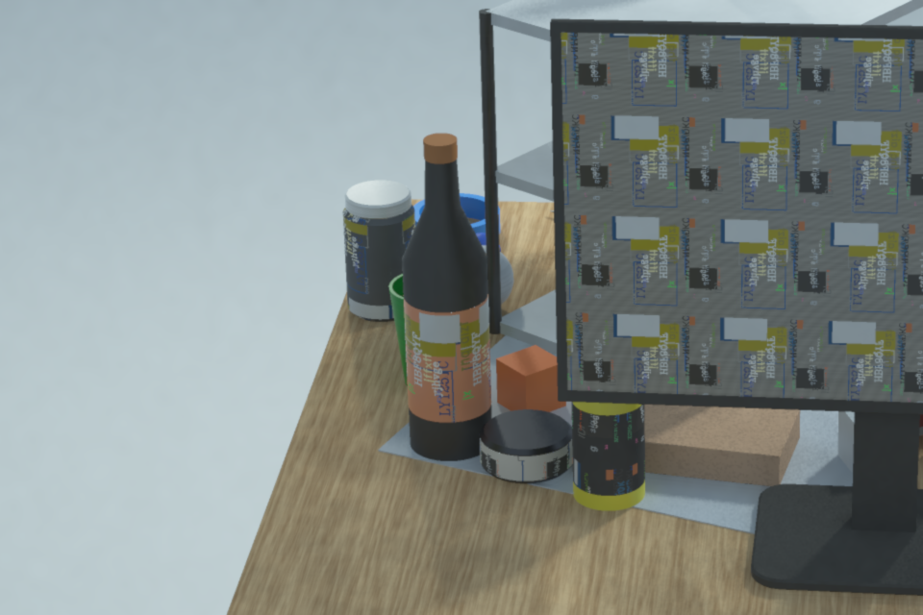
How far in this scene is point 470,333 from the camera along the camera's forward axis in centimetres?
287.1

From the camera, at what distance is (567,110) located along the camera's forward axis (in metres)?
2.620

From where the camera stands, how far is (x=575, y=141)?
2632 millimetres

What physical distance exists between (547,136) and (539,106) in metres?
0.150

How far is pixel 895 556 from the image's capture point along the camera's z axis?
2.721m

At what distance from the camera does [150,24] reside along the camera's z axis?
645.7 cm

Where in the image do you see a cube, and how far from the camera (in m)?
(528, 381), 2.971 m

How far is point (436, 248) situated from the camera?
9.312 feet

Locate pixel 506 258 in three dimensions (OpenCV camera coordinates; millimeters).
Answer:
(44, -49, 3188)

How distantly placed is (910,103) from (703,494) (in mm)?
452

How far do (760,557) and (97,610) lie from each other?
6.057 feet

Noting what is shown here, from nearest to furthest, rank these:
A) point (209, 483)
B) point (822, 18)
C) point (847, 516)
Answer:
point (847, 516), point (822, 18), point (209, 483)

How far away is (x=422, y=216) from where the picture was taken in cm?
284.9

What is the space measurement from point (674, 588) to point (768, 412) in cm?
27.3

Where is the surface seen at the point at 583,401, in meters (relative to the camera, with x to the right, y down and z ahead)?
(0.104, 0.080, 2.735)

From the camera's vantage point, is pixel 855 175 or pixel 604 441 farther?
pixel 604 441

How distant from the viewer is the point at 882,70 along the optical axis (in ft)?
8.425

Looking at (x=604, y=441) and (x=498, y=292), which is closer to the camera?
(x=604, y=441)
